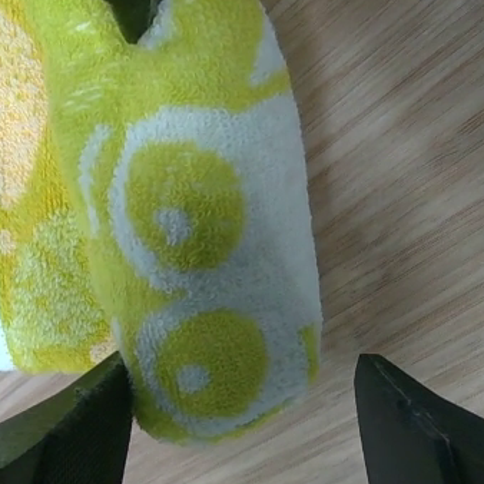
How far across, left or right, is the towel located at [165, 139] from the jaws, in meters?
Left: 0.015 meters.
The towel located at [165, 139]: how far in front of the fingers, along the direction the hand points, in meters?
~0.010 meters.
